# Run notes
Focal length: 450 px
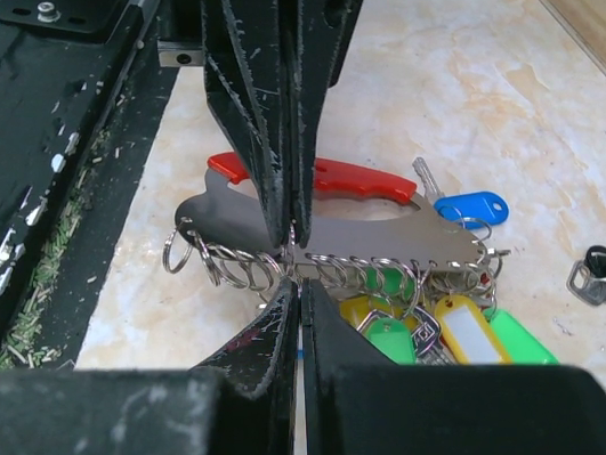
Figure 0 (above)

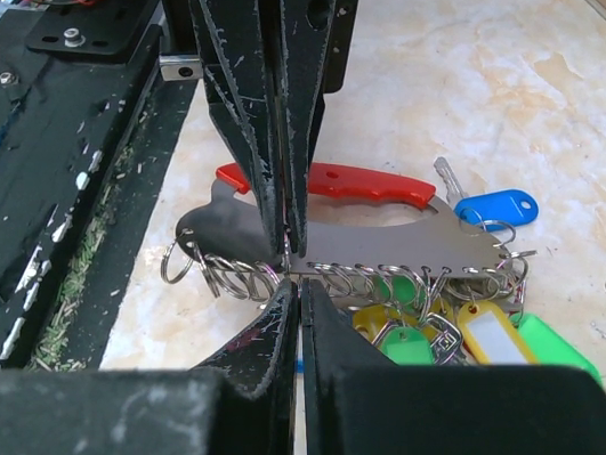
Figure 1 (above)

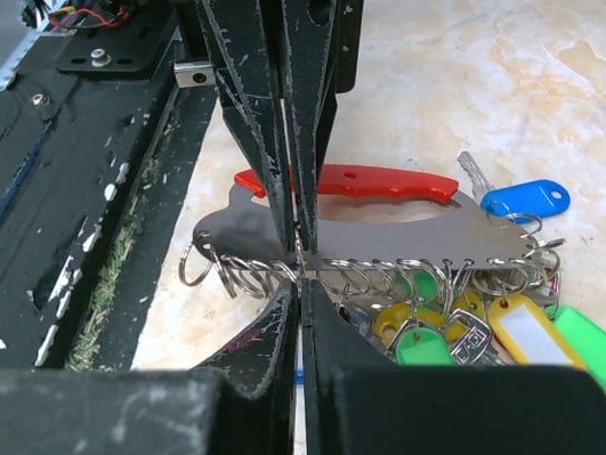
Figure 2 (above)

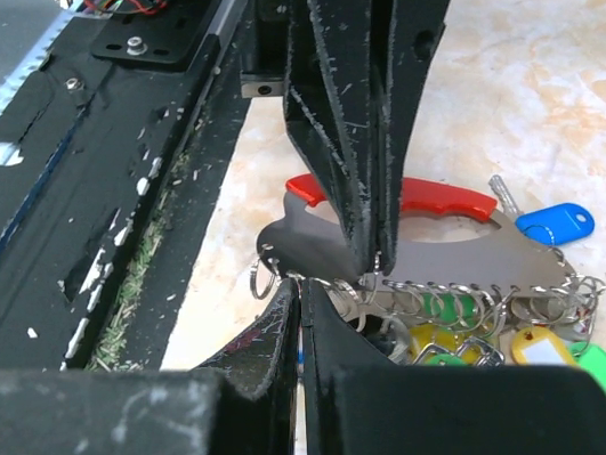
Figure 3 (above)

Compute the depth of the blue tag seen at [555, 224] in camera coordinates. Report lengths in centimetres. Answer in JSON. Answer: {"result_cm": 23.3}
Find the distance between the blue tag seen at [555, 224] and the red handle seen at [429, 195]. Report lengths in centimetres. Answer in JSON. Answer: {"result_cm": 6.9}
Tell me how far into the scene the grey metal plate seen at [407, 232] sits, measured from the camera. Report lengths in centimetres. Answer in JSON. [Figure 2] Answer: {"result_cm": 18.9}
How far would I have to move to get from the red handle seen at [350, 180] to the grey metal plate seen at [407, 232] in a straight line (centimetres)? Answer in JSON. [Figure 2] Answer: {"result_cm": 5.8}
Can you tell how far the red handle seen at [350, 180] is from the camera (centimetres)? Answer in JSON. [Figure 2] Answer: {"result_cm": 23.7}
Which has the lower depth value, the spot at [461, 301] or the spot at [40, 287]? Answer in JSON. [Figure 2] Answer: {"result": "spot at [461, 301]"}
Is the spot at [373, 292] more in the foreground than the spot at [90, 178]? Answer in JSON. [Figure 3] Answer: {"result": true}
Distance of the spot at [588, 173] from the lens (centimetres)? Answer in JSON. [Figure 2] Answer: {"result_cm": 24.0}
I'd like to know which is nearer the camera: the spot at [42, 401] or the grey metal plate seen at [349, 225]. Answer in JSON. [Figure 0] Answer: {"result": "spot at [42, 401]"}
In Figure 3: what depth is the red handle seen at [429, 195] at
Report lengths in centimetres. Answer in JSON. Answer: {"result_cm": 23.7}
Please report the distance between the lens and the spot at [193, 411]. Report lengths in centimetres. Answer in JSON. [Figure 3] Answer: {"result_cm": 3.2}
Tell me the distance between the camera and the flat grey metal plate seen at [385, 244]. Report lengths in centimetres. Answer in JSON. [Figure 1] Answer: {"result_cm": 18.9}
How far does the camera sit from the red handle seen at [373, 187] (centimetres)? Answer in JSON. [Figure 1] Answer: {"result_cm": 23.6}
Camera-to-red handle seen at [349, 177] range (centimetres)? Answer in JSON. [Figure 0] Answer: {"result_cm": 24.5}
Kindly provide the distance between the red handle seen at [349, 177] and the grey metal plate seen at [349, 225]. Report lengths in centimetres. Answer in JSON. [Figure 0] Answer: {"result_cm": 5.4}
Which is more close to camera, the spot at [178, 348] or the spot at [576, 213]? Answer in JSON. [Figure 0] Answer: {"result": "spot at [178, 348]"}
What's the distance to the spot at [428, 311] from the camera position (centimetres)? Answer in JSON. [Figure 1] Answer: {"result_cm": 18.8}
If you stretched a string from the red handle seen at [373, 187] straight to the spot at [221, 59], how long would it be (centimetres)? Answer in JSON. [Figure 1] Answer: {"result_cm": 12.2}
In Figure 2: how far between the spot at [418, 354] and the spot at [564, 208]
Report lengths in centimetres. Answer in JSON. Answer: {"result_cm": 11.5}
